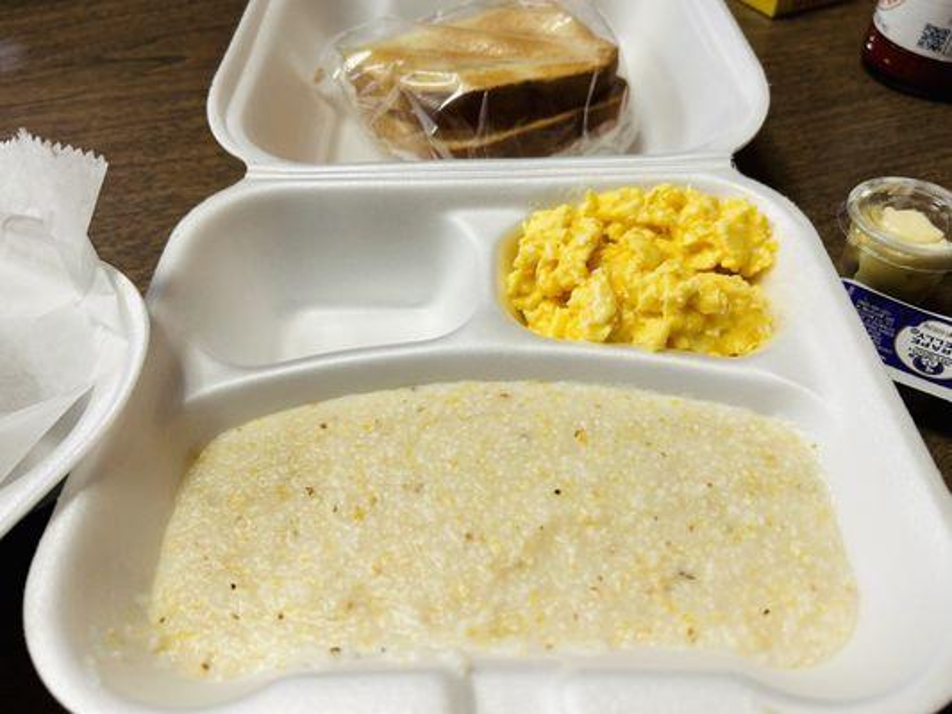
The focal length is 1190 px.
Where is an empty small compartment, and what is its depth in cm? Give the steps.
Position in the image: (313, 277)
Opposite edges: (156, 281), (470, 270)
Span in the image = sqrt((470 - 156)**2 + (281 - 270)**2) = 314 px
Actual span ~ 10.6 cm
Depth = focal length * actual span / span in the image = 1190 * 10.6 / 314 = 40.2 cm
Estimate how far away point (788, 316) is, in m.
0.364
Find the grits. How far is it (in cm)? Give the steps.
Position in the image: (499, 532)
Opposite edges: (167, 543), (836, 527)
Span in the image = sqrt((836 - 167)**2 + (543 - 527)**2) = 669 px
Actual span ~ 18.1 cm
Depth = focal length * actual span / span in the image = 1190 * 18.1 / 669 = 32.2 cm
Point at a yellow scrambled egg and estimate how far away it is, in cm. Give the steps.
Position in the image: (645, 270)
Opposite edges: (513, 266), (759, 273)
Span in the image = sqrt((759 - 513)**2 + (273 - 266)**2) = 246 px
Actual span ~ 7.7 cm
Depth = focal length * actual span / span in the image = 1190 * 7.7 / 246 = 37.2 cm
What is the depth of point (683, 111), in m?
0.470
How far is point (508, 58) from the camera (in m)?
0.454
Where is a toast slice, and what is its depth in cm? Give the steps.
Position in the image: (509, 138)
Opposite edges: (388, 145), (617, 120)
Span in the image = sqrt((617 - 388)**2 + (145 - 120)**2) = 230 px
Actual span ~ 8.7 cm
Depth = focal length * actual span / span in the image = 1190 * 8.7 / 230 = 45.0 cm
